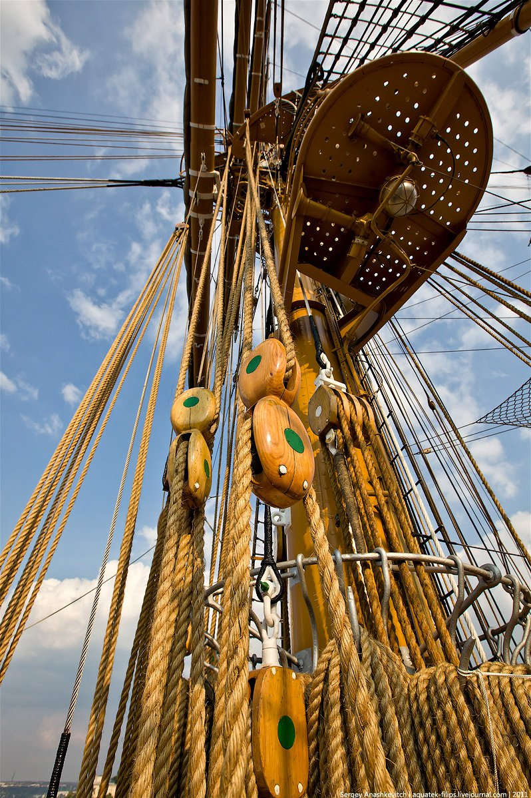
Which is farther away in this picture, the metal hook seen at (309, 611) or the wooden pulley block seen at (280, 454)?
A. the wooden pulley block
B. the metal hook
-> B
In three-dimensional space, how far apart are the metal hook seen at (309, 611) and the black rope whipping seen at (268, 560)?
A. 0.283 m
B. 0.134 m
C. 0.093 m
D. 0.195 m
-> A
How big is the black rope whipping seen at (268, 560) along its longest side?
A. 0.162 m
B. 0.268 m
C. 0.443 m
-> B
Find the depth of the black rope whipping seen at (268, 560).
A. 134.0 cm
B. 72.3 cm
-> A
